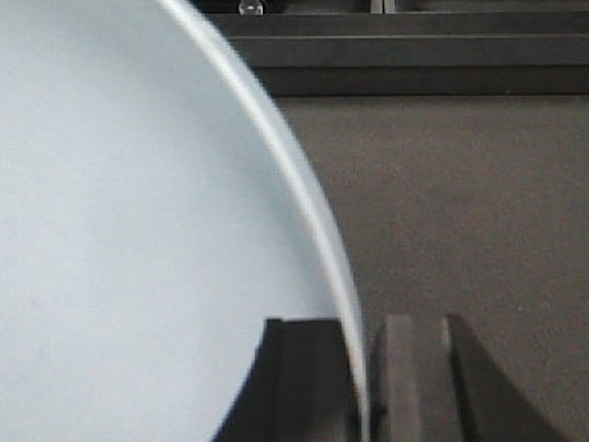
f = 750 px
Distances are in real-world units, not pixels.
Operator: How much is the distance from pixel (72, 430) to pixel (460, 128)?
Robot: 31 in
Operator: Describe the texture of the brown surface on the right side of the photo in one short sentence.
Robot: The brown surface has a fine, grainy, speckled texture.
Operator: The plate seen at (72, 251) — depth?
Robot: 6 in
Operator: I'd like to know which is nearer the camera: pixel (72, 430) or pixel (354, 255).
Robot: pixel (72, 430)
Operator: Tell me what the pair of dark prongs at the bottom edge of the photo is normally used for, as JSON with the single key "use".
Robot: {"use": "gripping and holding objects"}
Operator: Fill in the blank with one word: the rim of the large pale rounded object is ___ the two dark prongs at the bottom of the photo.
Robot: Between
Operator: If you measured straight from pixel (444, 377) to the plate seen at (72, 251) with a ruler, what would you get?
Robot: 3 in
